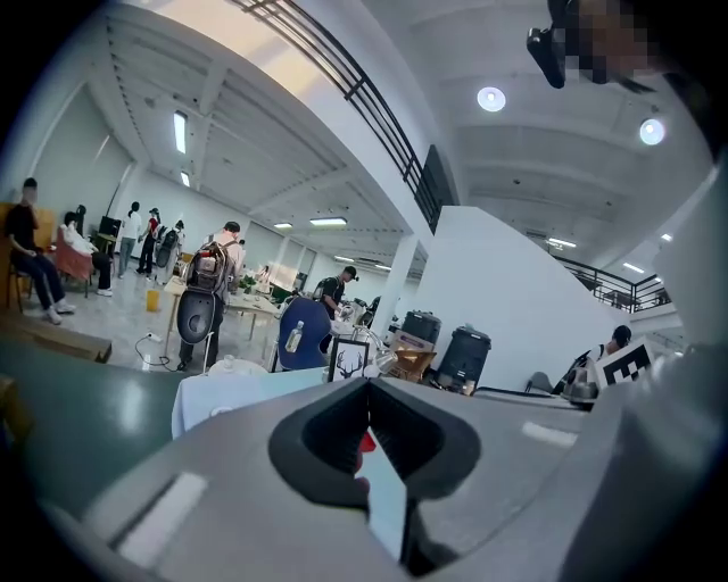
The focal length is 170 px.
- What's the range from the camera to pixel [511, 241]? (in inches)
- It's roughly 98.9 in from the lens.
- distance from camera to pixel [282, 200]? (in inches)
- The depth is 125.1 in.
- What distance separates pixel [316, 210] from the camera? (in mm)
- I'd say 3616 mm.
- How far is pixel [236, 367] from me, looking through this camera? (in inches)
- Maybe 38.5 in.
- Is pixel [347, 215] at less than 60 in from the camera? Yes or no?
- No.
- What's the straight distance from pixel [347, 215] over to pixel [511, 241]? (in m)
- ~3.248 m
